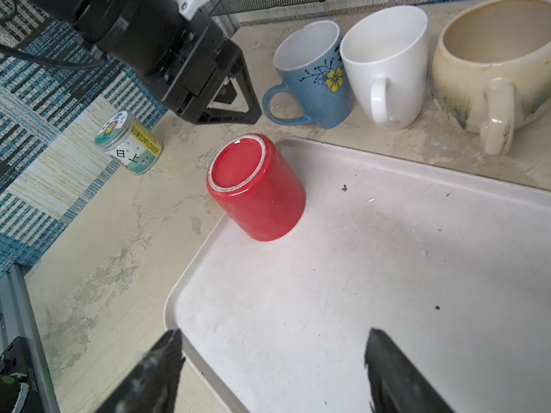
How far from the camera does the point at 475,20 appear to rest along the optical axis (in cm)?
25.9

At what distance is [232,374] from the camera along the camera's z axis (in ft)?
0.93

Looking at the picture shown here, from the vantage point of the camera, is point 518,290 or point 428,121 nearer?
point 518,290

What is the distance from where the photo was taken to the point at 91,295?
0.44m

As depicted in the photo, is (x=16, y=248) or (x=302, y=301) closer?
(x=302, y=301)

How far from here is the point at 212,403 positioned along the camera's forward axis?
27.9 centimetres

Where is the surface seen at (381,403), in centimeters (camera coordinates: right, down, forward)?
(3.2, 5.4, 9.0)

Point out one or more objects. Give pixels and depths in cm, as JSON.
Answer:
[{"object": "yellow flower", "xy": [334, 81], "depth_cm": 32.6}]

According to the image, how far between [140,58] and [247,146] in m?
0.13

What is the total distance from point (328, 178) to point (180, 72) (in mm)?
205

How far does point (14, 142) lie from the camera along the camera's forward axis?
21.63 inches

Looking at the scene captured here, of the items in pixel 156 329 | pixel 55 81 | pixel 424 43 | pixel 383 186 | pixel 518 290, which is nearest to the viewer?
pixel 518 290

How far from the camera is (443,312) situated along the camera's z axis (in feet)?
0.76

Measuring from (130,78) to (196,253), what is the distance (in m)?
0.49

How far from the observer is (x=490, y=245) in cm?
23.8

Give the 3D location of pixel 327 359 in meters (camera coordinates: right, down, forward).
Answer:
(0.044, 0.119, 0.252)

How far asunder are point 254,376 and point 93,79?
0.64 meters

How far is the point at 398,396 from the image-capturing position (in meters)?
0.08
